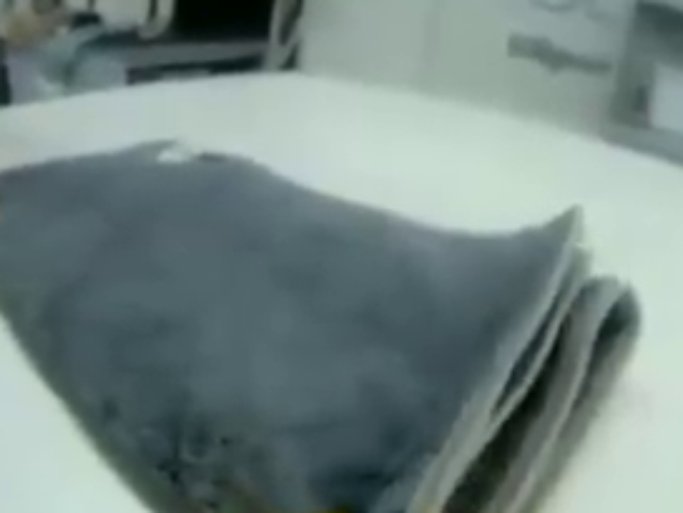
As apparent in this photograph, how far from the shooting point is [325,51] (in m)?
2.80

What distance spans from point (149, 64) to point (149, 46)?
0.275 ft

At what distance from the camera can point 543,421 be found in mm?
130

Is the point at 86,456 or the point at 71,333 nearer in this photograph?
the point at 86,456

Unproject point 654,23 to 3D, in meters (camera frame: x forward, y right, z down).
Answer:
(2.086, 1.486, -1.152)

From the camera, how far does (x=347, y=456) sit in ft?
0.40

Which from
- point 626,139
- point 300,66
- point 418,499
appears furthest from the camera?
point 300,66

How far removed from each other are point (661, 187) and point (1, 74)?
335.7 cm

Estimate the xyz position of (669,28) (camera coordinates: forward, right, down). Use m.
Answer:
(2.056, 1.556, -1.128)

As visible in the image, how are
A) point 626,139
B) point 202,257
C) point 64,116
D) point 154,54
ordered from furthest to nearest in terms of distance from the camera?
point 154,54, point 626,139, point 64,116, point 202,257

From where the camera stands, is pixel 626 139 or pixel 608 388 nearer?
pixel 608 388

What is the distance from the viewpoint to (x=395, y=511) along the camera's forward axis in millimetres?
101

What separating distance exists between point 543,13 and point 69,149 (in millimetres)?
2549

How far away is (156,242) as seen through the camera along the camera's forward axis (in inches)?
8.68

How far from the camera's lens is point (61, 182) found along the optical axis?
28.3 cm

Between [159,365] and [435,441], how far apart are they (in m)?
0.09

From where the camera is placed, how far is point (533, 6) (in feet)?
7.76

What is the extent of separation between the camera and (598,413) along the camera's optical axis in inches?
7.19

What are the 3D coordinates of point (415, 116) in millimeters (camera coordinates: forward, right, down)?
(793, 112, -214)

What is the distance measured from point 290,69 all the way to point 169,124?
254.4 centimetres

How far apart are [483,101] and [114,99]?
2280 millimetres

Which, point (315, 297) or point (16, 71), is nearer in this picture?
point (315, 297)

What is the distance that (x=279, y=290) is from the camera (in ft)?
0.61
